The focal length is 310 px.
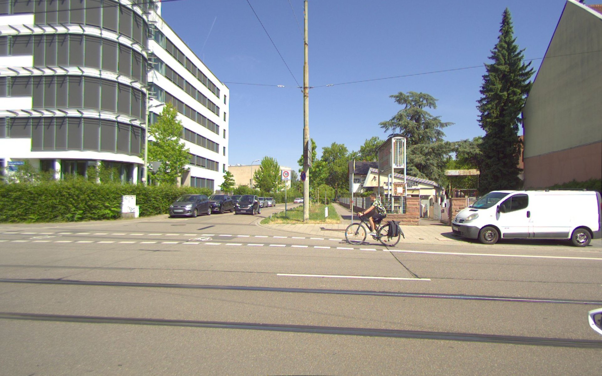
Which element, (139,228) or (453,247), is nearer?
(453,247)

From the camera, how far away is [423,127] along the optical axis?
7504cm

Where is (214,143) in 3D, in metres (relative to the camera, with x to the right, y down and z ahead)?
(-15.20, -7.74, 52.94)

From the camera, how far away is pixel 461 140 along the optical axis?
224ft

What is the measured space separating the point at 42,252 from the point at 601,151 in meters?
29.3

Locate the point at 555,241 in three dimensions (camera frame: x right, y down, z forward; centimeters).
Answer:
(966, 189, 1183)

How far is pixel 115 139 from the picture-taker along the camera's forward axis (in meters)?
24.9

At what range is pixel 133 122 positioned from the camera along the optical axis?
26.3 meters

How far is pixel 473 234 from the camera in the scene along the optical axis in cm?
1148

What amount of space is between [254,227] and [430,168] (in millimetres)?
53073

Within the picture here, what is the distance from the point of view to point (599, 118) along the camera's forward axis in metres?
20.5

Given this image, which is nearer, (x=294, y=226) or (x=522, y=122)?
(x=294, y=226)

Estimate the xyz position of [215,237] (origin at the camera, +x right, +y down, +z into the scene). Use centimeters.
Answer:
(-311, 162, 1094)

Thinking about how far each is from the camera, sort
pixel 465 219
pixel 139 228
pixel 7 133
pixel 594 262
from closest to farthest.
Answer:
pixel 594 262 → pixel 465 219 → pixel 139 228 → pixel 7 133

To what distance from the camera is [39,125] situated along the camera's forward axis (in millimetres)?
23645

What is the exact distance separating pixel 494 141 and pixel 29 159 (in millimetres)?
40903

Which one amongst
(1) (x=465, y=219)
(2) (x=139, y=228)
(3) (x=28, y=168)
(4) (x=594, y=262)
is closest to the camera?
(4) (x=594, y=262)

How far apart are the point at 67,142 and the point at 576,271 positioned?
97.0ft

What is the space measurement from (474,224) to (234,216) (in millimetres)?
13549

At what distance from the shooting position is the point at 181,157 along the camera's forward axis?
85.6ft

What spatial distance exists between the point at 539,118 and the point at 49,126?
40.1 m

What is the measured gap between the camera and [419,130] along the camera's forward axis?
65614mm

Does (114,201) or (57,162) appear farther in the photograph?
(57,162)
